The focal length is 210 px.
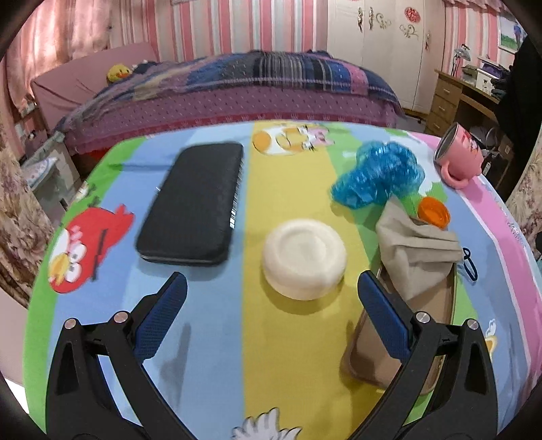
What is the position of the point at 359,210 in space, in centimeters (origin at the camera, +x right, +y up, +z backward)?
(8.3, 0.5, -18.3)

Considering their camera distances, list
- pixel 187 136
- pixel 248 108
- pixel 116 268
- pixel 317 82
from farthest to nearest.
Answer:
pixel 248 108 → pixel 317 82 → pixel 187 136 → pixel 116 268

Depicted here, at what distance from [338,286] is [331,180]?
115 millimetres

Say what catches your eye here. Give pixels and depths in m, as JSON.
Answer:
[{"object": "orange cap", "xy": [434, 212], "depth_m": 0.171}, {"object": "crumpled beige cloth", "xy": [415, 250], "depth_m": 0.122}, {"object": "white round lid", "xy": [305, 259], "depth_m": 0.131}, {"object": "crumpled blue plastic bag", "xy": [378, 179], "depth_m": 0.164}, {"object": "black case", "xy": [195, 203], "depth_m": 0.171}, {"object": "brown tray", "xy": [376, 350], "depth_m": 0.098}]

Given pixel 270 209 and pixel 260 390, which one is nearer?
pixel 260 390

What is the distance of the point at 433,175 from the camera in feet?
0.75

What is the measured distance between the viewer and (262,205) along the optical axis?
0.19 m

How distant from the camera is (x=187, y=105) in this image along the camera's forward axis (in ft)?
2.73

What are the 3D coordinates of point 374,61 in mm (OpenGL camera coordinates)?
(1131, 1679, -1607)

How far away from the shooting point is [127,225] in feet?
0.57

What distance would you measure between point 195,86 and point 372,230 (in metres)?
0.96

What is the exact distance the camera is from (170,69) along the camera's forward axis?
3.804ft

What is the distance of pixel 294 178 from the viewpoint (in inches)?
8.37

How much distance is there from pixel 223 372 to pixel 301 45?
299.1 cm

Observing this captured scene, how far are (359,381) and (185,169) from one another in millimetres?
235

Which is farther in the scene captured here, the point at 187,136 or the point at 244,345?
the point at 187,136

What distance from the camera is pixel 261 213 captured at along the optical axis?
0.598ft

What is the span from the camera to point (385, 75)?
66.98 inches
